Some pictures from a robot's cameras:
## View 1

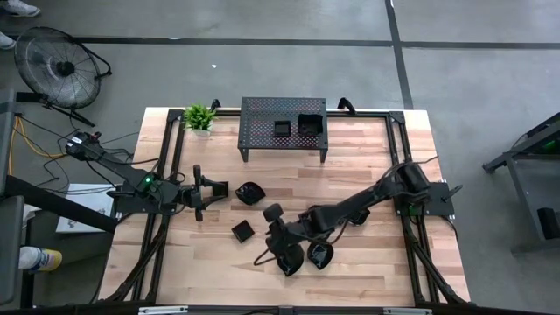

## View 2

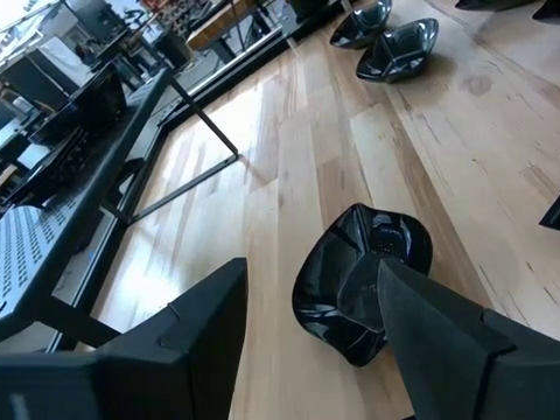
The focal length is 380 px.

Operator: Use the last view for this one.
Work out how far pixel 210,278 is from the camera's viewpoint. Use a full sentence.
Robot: From the lens, pixel 210,278 is about 9.0 cm away.
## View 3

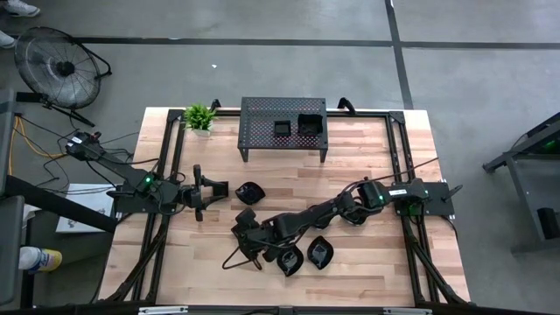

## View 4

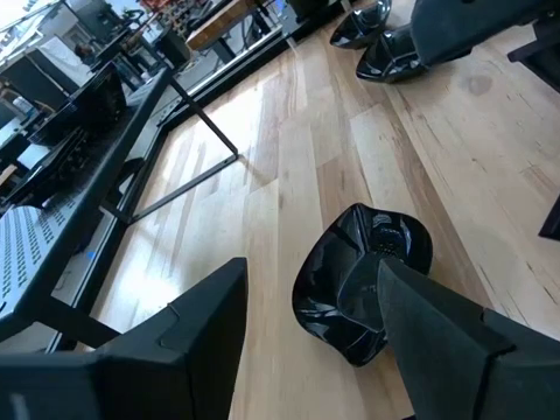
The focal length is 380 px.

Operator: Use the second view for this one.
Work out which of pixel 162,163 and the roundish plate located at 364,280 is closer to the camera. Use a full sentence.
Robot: Between pixel 162,163 and the roundish plate located at 364,280, the one more in the foreground is the roundish plate located at 364,280.
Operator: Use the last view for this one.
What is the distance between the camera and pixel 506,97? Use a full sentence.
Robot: The camera's distance to pixel 506,97 comes out to 27.5 cm.
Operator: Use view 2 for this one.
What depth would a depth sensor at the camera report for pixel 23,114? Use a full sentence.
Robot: Pixel 23,114 appears at a camera distance of 359.4 cm.
